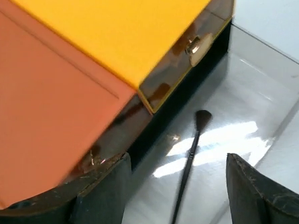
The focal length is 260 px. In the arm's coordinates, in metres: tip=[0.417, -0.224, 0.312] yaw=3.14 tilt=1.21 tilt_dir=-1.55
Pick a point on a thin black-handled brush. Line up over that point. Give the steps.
Thin black-handled brush: pixel (186, 167)
Spot straight below the gripper: (197, 197)
Gap right in the picture ~ -0.017 m
Gap up in the picture ~ 0.050 m
Picture right, in the arm's axes = (cos(yaw), sin(yaw)) = (cos(3.14), sin(3.14)) = (-1.000, 0.002)
Picture up, in the arm's axes = (-sin(yaw), cos(yaw)) = (-0.002, -1.000)
Move = gap right * picture right + gap up * picture up = -0.017 * (-1.000, 0.002) + 0.050 * (-0.002, -1.000) = (0.017, -0.050) m
Target = tip + move = (0.417, -0.224) + (0.017, -0.050) = (0.434, -0.274) m
Length of the move = sqrt(0.017**2 + (-0.050)**2) = 0.053 m
Lined up to begin with (within 0.02 m)? 0.053 >= 0.02, so no
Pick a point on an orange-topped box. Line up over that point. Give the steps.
Orange-topped box: pixel (105, 25)
Spot straight below the gripper: (197, 197)
Gap right in the picture ~ -0.079 m
Gap up in the picture ~ 0.146 m
Picture right, in the arm's axes = (cos(yaw), sin(yaw)) = (cos(3.14), sin(3.14)) = (-1.000, 0.002)
Picture up, in the arm's axes = (-sin(yaw), cos(yaw)) = (-0.002, -1.000)
Move = gap right * picture right + gap up * picture up = -0.079 * (-1.000, 0.002) + 0.146 * (-0.002, -1.000) = (0.079, -0.146) m
Target = tip + move = (0.417, -0.224) + (0.079, -0.146) = (0.496, -0.370) m
Length of the move = sqrt(0.079**2 + (-0.146)**2) = 0.166 m
Lined up to begin with (within 0.02 m)? 0.166 >= 0.02, so no
